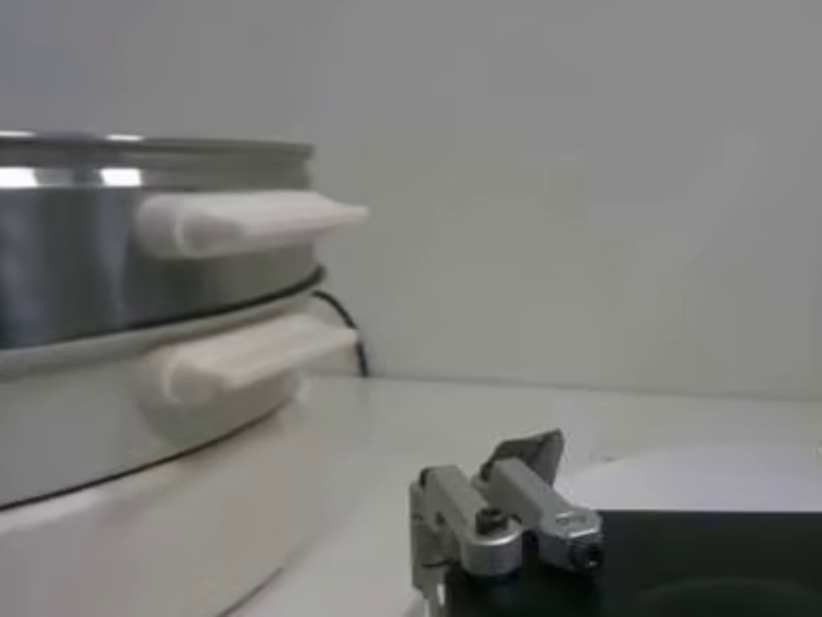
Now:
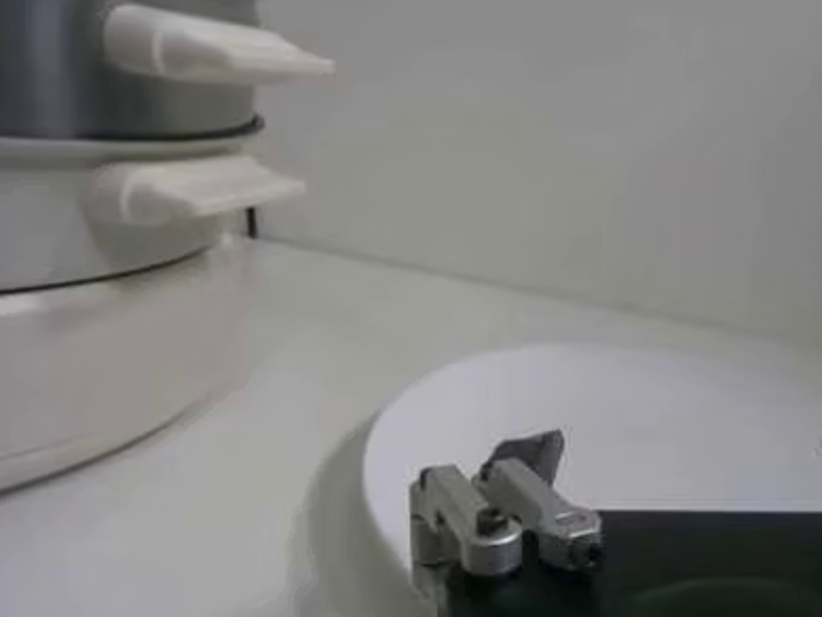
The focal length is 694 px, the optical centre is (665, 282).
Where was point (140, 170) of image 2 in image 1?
[184, 349]
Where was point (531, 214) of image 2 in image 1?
[618, 314]
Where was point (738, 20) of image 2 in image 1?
[798, 80]
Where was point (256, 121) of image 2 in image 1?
[319, 273]
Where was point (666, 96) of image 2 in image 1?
[736, 171]
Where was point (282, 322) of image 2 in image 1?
[378, 462]
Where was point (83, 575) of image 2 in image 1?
out of view
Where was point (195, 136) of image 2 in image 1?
[243, 305]
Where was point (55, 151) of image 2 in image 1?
[101, 347]
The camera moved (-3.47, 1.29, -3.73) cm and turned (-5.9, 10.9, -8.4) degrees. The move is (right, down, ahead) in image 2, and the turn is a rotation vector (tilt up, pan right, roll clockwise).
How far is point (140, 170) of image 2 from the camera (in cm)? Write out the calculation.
In image 1: (184, 349)
Lens distortion: small
With the camera's turn undone = (184, 349) rotated by (5.9, -10.9, 8.4) degrees = (-45, 189)
Disparity in x = -45 − 140 = -185 px
Pixels from centre = -45 − 665 = -710 px
Depth = (focal length × move right − pixels from centre × move ahead) ÷ disparity = (694 × (-3.47) − (-710) × (-3.73)) ÷ (-185) = (-2408.18 − 2648.3) ÷ (-185) = -5056.48 ÷ (-185) = 27.3 cm
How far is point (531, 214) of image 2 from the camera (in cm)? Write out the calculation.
In image 1: (618, 314)
Lens distortion: small
With the camera's turn undone = (618, 314) rotated by (5.9, -10.9, 8.4) degrees = (483, 225)
Disparity in x = 483 − 531 = -48 px
Pixels from centre = 483 − 665 = -182 px
Depth = (focal length × move right − pixels from centre × move ahead) ÷ disparity = (694 × (-3.47) − (-182) × (-3.73)) ÷ (-48) = (-2408.18 − 678.86) ÷ (-48) = -3087.04 ÷ (-48) = 64.3 cm
